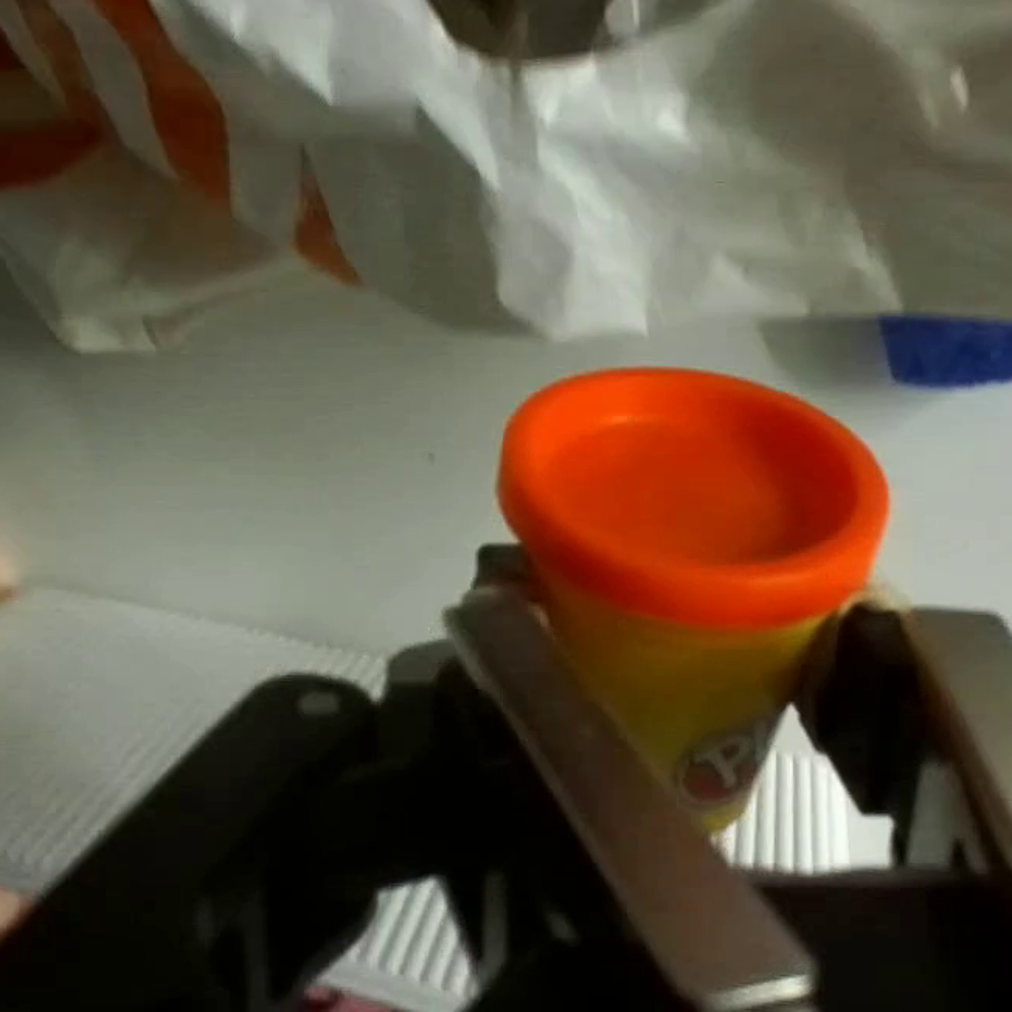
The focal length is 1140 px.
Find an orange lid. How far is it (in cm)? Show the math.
Position in the image: (691, 489)
Endpoints: (501, 457), (881, 536)
Span in the image = √((881 - 501)² + (536 - 457)²) = 388 px
Actual span ≈ 4.8 cm
Depth = focal length · actual span / span in the image = 1140 · 4.8 / 388 = 14.1 cm
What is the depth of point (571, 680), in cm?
11.6
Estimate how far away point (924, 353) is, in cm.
33.5
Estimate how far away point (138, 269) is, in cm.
37.3
